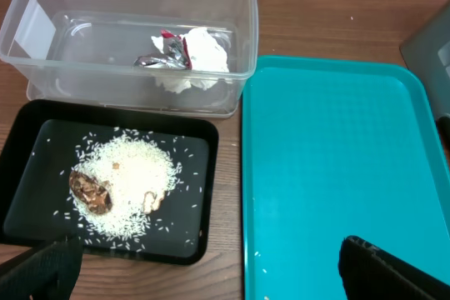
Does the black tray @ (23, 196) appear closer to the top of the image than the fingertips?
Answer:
Yes.
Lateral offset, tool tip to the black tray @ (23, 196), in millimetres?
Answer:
Close to 247 mm to the left.
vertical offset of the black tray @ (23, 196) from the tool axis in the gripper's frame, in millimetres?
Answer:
You'd move 137 mm down.
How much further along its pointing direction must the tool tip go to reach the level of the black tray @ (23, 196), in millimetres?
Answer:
Estimated 219 mm.
